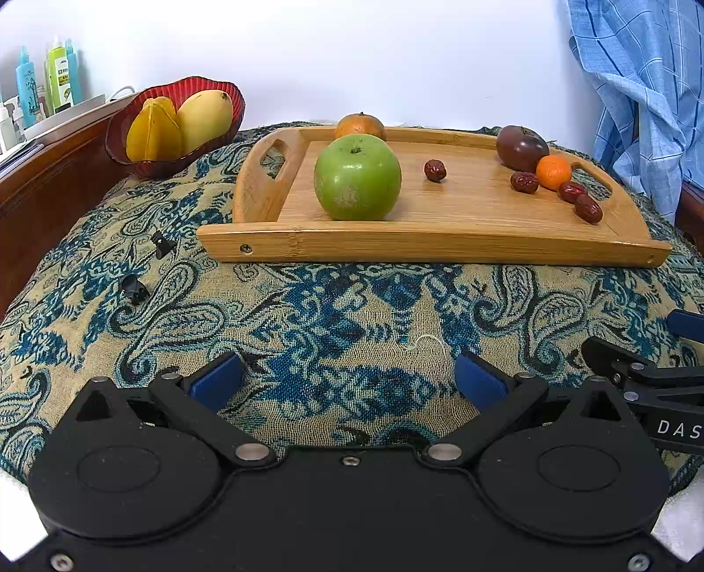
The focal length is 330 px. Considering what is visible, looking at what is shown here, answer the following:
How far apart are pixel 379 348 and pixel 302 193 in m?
0.155

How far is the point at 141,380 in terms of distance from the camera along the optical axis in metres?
0.138

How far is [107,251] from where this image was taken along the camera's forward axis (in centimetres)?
22.6

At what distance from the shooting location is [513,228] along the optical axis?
186 mm

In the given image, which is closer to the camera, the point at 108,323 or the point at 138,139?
the point at 108,323

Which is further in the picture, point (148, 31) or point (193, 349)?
point (148, 31)

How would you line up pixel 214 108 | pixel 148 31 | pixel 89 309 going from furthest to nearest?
pixel 148 31
pixel 214 108
pixel 89 309

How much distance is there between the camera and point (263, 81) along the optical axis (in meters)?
0.539

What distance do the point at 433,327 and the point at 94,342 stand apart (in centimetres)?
20.1

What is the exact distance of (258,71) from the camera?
52.4cm

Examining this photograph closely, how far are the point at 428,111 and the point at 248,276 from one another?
55.7 centimetres

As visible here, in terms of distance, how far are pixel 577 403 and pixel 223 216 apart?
256 mm

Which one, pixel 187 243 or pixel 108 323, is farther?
pixel 187 243

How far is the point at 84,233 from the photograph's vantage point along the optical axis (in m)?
0.270

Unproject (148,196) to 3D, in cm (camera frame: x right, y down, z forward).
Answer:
(-22.6, -9.1, 31.0)

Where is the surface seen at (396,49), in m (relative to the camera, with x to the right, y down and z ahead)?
(0.088, -0.430, 0.507)

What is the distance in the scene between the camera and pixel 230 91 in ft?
1.390

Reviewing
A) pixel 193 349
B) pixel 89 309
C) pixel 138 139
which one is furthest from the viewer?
pixel 138 139

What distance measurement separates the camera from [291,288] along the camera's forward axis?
0.184 m

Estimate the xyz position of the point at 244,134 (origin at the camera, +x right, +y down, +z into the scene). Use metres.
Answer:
(-0.171, -0.232, 0.480)

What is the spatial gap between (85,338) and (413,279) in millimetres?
211

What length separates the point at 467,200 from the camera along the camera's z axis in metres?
0.255

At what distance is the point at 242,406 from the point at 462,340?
11.1cm
